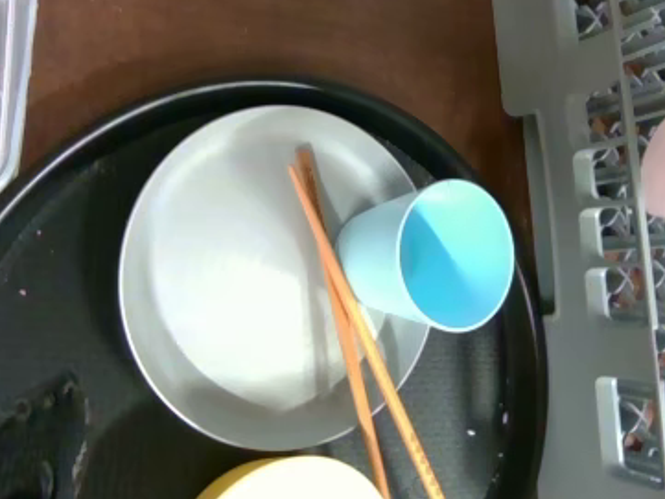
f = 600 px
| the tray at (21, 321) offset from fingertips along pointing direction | 15.0 cm |
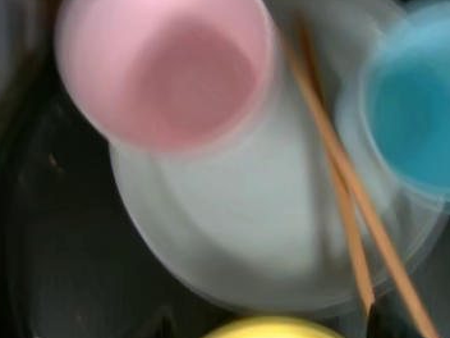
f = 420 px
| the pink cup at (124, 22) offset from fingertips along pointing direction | 10.8 cm |
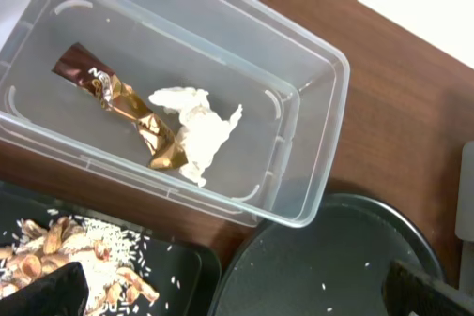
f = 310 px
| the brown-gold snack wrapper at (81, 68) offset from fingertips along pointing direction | 22.0 cm |
